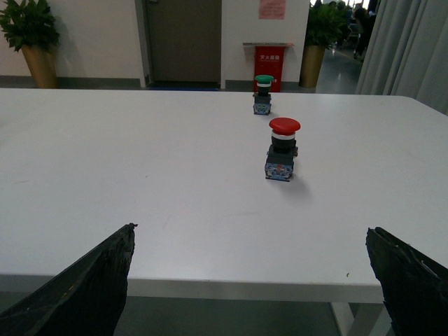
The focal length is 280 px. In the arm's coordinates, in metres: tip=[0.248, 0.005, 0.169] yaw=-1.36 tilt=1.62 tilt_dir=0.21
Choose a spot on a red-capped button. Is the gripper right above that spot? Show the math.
Red-capped button: at (283, 150)
Spot straight below the gripper: below the image
Offset right in the image ≈ 0.063 m
Offset up in the image ≈ 0.240 m
Image right, in the arm's axes = (cos(yaw), sin(yaw)) = (cos(-1.36), sin(-1.36)) = (0.209, -0.978)
Image up, in the arm's axes = (-sin(yaw), cos(yaw)) = (0.978, 0.209)
Move = offset right × image right + offset up × image up = 0.063 × (0.209, -0.978) + 0.240 × (0.978, 0.209) = (0.248, -0.011) m
Goal = tip + move = (0.248, 0.005) + (0.248, -0.011) = (0.496, -0.006) m
Length of the move = √(0.248² + (-0.011)²) = 0.248 m
Lined up (within 0.02 m)? 0.248 ≥ 0.02, so no
